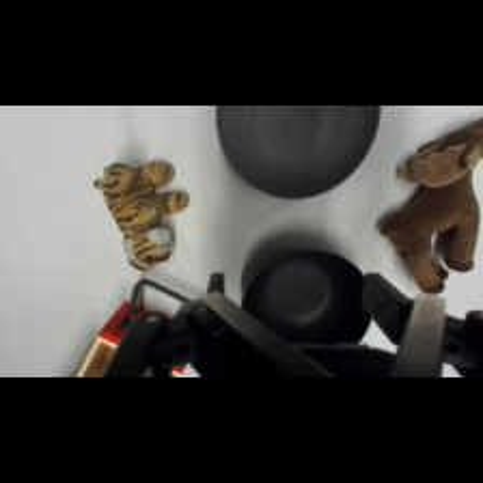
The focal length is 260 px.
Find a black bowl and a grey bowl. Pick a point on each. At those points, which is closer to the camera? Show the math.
Black bowl: at (305, 296), depth ≈ 39.5 cm
Grey bowl: at (298, 145), depth ≈ 34.1 cm
Compare the depths: 34.1 < 39.5
Closer: grey bowl
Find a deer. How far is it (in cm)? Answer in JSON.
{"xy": [443, 205], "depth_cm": 31.6}
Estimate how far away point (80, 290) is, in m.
0.41
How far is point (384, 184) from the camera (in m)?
0.36
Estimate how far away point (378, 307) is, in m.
0.13
